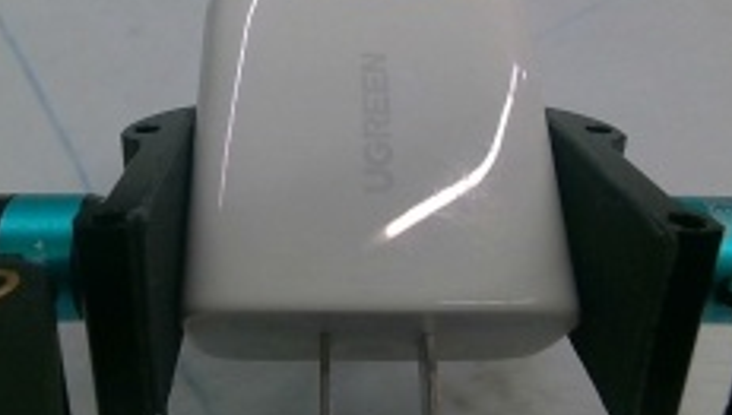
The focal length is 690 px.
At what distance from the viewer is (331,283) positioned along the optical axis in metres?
0.085

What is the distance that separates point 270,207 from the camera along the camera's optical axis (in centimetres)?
8.9

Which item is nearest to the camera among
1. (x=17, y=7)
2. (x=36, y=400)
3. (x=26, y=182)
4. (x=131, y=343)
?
(x=36, y=400)

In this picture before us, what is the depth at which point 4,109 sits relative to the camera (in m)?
0.142

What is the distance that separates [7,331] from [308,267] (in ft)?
0.117

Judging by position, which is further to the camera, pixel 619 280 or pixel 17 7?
pixel 17 7

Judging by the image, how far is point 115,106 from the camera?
14.4 cm

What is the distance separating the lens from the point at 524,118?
9.8cm

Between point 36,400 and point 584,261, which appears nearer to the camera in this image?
point 36,400

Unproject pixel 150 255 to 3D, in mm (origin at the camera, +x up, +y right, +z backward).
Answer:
(-5, -24, -76)

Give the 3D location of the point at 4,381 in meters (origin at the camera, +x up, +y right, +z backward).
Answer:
(-0.015, -0.030, -0.056)

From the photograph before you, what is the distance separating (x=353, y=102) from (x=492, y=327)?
34mm

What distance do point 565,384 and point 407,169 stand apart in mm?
55

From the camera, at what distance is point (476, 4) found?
0.353 ft

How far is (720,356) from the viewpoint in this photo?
0.109 m

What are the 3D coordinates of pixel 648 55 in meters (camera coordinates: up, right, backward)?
(0.035, 0.063, -0.159)

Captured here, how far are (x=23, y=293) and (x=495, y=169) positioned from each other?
59mm

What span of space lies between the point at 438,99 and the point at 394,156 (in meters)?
0.011

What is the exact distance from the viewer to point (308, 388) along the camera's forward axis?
119 millimetres

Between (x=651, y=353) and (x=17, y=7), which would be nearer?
(x=651, y=353)

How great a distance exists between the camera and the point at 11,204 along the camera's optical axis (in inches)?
3.22

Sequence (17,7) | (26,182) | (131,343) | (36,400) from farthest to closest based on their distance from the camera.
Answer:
(17,7), (26,182), (131,343), (36,400)

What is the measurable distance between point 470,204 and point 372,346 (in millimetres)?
22
